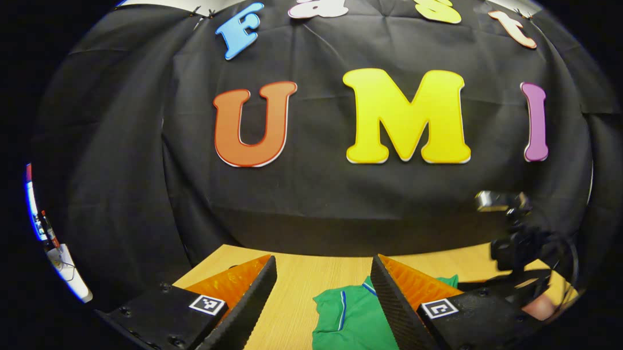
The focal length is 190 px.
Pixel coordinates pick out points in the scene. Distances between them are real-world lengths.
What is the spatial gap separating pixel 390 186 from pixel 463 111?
34.3cm

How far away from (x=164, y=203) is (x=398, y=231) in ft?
2.76

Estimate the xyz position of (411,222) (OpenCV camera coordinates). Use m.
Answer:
(0.294, 0.162, 0.473)

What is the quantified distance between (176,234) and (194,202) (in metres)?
0.21

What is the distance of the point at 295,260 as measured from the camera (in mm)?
511

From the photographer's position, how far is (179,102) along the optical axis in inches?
20.29

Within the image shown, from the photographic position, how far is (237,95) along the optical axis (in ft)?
1.57

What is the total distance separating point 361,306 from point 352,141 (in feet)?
1.48

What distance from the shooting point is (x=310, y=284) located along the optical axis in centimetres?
40.2

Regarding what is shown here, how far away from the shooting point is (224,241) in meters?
0.61

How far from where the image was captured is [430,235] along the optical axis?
0.47 meters

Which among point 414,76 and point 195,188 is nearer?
point 414,76

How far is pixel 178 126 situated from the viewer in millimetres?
536

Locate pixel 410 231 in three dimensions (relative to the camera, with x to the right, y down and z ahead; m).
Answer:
(0.299, 0.199, 0.481)

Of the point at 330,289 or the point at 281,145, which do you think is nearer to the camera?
the point at 330,289

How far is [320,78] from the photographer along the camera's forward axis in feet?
1.41

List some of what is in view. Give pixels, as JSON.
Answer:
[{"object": "shirt", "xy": [349, 326]}]
